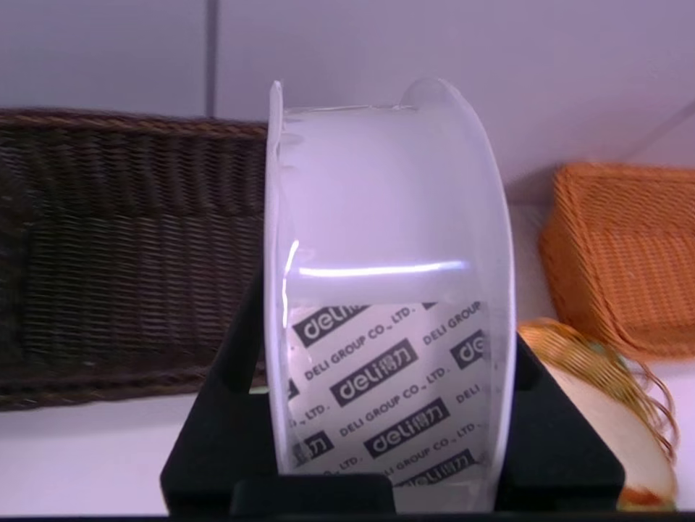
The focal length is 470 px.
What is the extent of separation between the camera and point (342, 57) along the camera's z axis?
32.2cm

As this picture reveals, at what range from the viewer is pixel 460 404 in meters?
0.07

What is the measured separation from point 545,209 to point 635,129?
127 mm

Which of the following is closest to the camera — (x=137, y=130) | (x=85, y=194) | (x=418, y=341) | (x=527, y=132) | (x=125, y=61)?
(x=418, y=341)

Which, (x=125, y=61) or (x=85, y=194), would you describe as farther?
(x=85, y=194)

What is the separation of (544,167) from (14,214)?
1.625 ft

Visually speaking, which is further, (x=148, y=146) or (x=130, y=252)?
(x=130, y=252)

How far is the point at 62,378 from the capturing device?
0.858 ft

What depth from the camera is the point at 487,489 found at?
69 millimetres

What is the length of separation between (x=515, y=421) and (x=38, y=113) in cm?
36.6

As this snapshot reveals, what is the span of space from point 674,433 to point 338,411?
52.3cm

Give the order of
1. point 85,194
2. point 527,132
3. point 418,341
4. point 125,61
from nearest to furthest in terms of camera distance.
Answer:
point 418,341 < point 125,61 < point 85,194 < point 527,132

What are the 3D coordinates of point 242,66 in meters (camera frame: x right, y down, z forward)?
(-0.072, -0.132, 0.314)

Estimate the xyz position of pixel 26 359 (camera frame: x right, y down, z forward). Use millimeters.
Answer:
(-238, 73, 330)

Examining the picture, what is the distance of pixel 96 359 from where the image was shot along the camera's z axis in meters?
0.34

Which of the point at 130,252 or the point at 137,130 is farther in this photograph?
the point at 130,252

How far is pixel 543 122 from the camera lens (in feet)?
1.40

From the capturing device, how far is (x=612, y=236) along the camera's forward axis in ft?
1.82

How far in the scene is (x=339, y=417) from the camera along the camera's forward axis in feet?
0.23

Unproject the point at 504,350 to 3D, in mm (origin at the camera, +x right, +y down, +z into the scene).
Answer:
(23, 13, 70)

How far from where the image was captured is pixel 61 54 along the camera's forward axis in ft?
0.93

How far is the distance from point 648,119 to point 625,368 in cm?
23.3

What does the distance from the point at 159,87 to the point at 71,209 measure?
14.9cm
